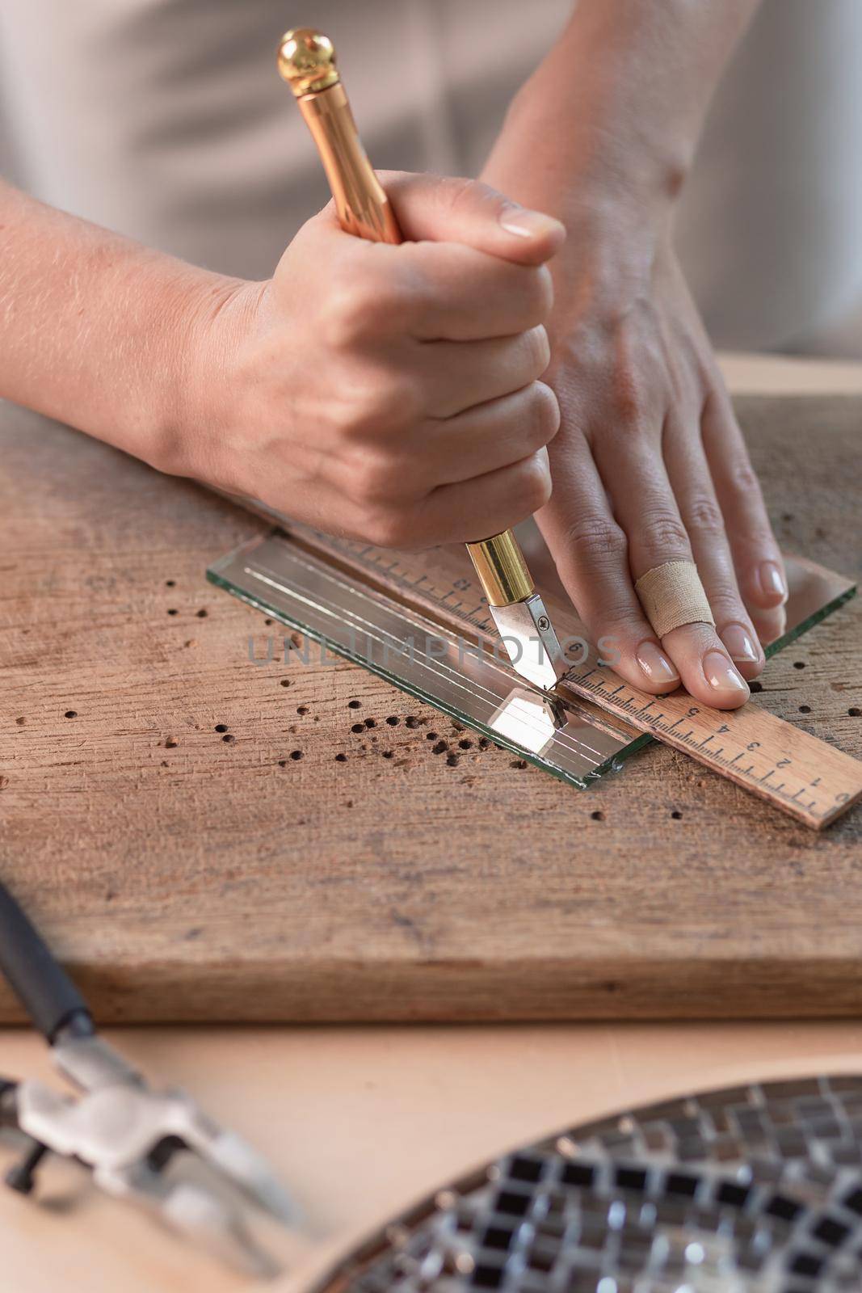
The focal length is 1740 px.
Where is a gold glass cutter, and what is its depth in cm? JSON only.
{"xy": [381, 224], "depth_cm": 44.6}
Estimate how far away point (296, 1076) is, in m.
0.443
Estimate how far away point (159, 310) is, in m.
0.524
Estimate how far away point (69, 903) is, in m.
0.463
